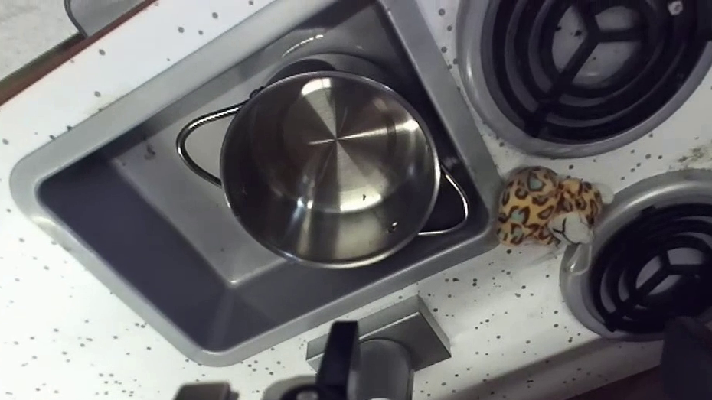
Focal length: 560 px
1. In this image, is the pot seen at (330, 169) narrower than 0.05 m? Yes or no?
no
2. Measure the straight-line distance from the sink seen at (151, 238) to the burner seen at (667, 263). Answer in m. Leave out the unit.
0.355
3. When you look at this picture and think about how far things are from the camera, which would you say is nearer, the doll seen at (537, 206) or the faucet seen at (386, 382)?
doll
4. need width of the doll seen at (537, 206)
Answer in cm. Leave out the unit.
6.2
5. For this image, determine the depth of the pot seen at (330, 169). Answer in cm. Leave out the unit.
35.1
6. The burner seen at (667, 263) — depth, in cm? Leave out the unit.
36.6
